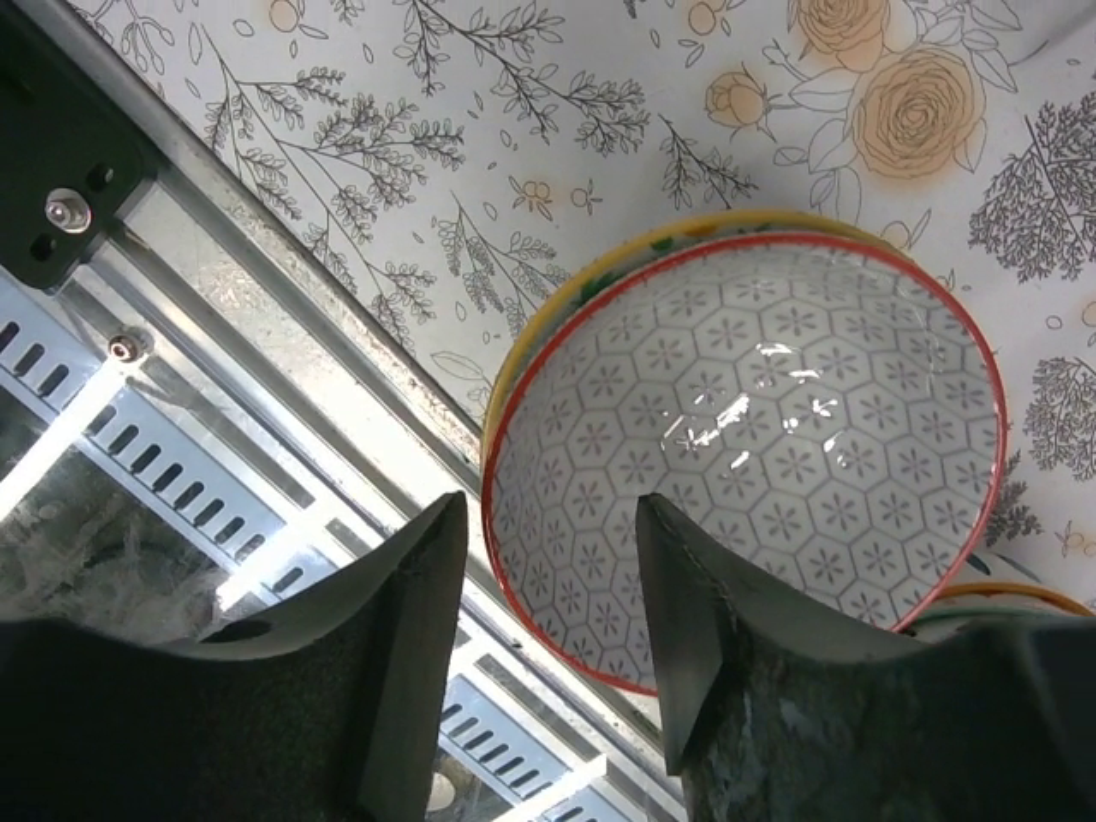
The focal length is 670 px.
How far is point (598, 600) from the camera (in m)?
0.173
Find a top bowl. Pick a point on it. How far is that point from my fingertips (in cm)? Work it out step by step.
Where the fingertips would meet: at (550, 503), depth ≈ 14.9 cm
Top bowl: at (790, 384), depth ≈ 17.2 cm
Ahead = object depth - fingertip depth = 17.2 - 14.9 = 2.3 cm
Right of the fingertips ≈ 6.1 cm
Down from the fingertips ≈ -2.8 cm
Distance = √(ahead² + right² + down²) = √(2.3² + 6.1² + (-2.8)²) = 7.1 cm
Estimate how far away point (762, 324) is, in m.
0.156
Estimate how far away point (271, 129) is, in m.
0.222
